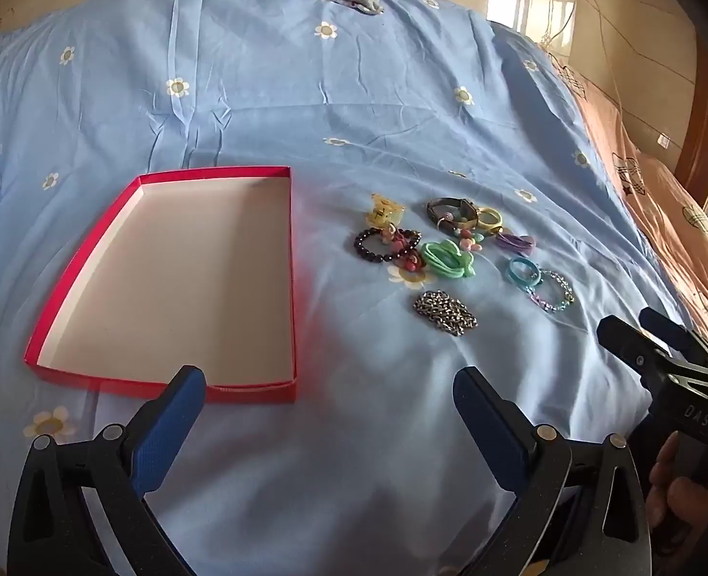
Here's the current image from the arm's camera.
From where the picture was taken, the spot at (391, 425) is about 15.6 cm away.
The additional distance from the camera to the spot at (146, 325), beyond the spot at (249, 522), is 8.2 cm.
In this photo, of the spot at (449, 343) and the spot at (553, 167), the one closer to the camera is the spot at (449, 343).
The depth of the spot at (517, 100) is 56.0 cm.
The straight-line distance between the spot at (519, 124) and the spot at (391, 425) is 73.3 cm.
